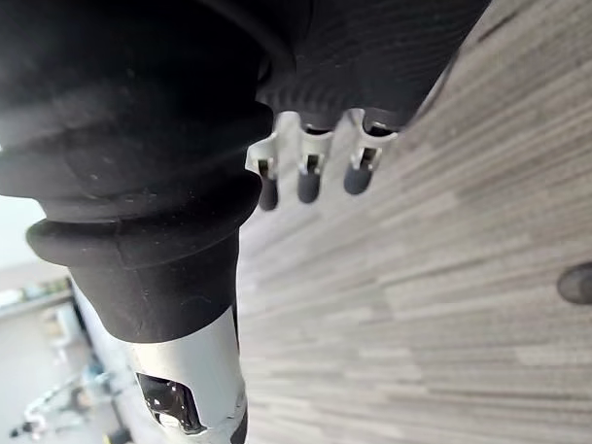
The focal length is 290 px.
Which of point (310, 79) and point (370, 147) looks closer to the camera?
point (310, 79)

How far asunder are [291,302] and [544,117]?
0.837m

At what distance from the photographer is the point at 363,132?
0.153m

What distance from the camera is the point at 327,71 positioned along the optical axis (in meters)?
0.089

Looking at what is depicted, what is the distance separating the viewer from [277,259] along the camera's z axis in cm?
104.3

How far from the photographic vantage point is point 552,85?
1.461 ft

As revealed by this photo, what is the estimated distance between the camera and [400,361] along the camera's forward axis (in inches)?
29.92

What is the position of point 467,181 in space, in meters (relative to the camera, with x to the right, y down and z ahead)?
(0.314, -0.074, 0.555)

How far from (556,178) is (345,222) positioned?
16.64 inches

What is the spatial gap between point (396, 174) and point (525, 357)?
0.427 metres

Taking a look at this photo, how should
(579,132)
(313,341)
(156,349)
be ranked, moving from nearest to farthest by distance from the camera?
(156,349), (579,132), (313,341)

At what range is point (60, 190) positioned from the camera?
1.87 inches

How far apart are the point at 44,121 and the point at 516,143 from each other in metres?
0.607

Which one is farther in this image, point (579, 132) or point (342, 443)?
point (342, 443)

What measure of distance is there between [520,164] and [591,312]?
26.0 centimetres

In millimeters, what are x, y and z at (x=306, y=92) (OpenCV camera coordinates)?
(3, -42, 99)

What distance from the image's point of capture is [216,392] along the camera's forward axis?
0.244 feet

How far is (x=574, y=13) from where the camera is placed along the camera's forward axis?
1.342ft

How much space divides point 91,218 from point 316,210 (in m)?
0.803

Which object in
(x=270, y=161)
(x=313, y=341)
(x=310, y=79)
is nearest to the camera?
(x=310, y=79)

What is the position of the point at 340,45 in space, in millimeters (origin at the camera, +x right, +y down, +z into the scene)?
(11, -46, 79)

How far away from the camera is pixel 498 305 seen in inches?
22.19

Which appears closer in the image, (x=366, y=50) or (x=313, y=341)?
(x=366, y=50)
